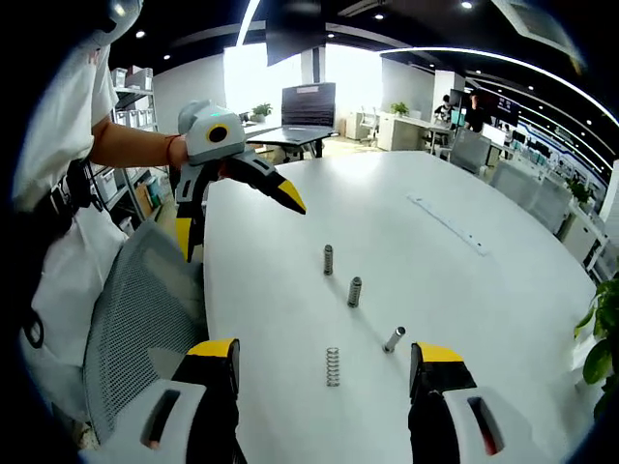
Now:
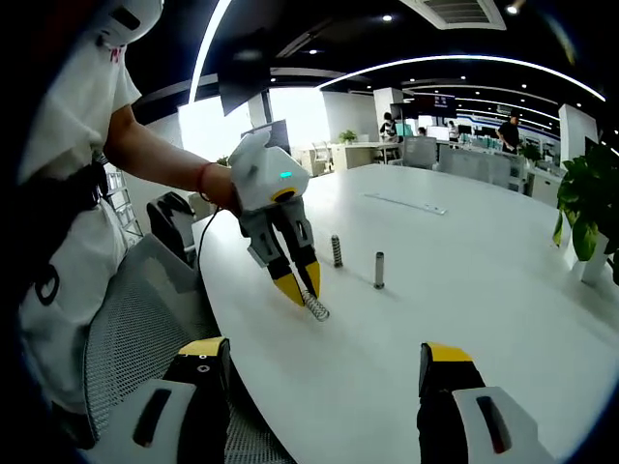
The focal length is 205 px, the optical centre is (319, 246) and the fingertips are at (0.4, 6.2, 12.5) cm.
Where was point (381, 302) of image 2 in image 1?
[383, 370]
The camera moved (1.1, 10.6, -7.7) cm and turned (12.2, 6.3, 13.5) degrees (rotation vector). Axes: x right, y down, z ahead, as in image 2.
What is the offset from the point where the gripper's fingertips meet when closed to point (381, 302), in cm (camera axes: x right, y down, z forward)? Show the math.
Same point in image 1: (383, 370)
Lens distortion: too large to triangulate
Depth by eye: about 27.4 cm
Right of the camera: about 8.8 cm
Down from the camera: about 7.9 cm
Offset = (right, down, depth) - fingertips = (8.8, 7.9, 27.4) - (0.4, 6.2, 12.5) = (8.4, 1.7, 14.9) cm
Would closing now pinch that exact spot? no
